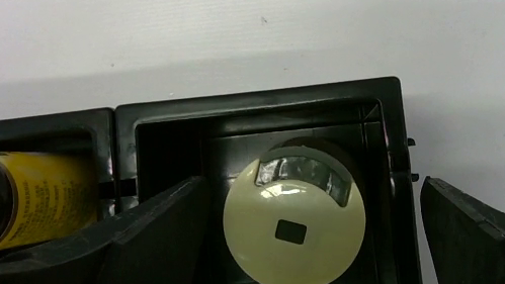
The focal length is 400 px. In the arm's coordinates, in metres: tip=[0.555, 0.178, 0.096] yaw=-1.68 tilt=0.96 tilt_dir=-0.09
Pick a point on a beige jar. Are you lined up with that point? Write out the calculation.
Beige jar: pixel (293, 227)
Where the gripper would land if lowered straight down: (312, 185)
Error right in the image ≈ -0.006 m
Error up in the image ≈ -0.014 m
Image right, in the arm's axes = (cos(yaw), sin(yaw)) = (cos(-1.68), sin(-1.68)) = (-0.109, -0.994)
Image up, in the arm's axes = (-sin(yaw), cos(yaw)) = (0.994, -0.109)
Move = error right · image right + error up · image up = -0.006 · (-0.109, -0.994) + (-0.014) · (0.994, -0.109) = (-0.013, 0.007) m
New position = tip + move = (0.555, 0.178) + (-0.013, 0.007) = (0.542, 0.185) m
Distance to move = √((-0.013)² + 0.007²) = 0.015 m
Lined up (within 0.02 m)? 0.015 < 0.02, so yes
